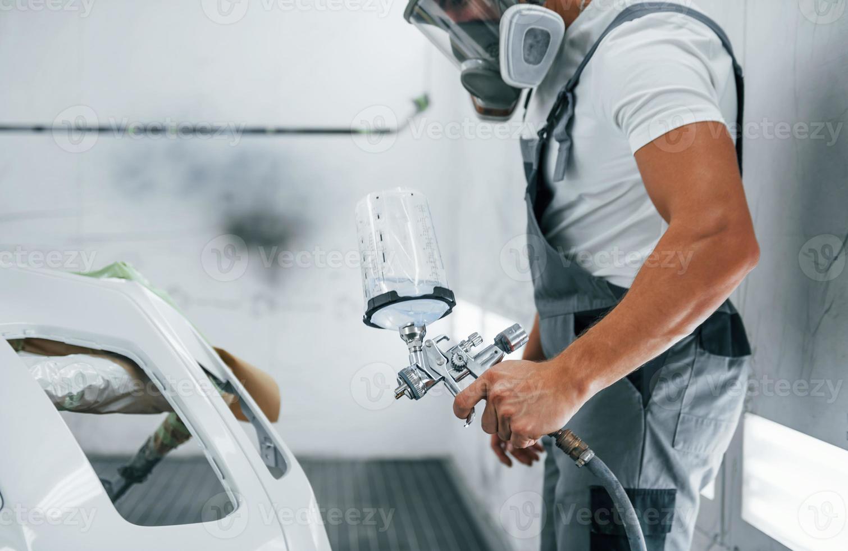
- distance from camera to the spray gun at (450, 360): 96 cm
- the spray paint gun at (417, 294) z distance from camera: 92 cm
- measured distance the spray gun at (450, 360) to the spray paint gun at (417, 294): 10 cm
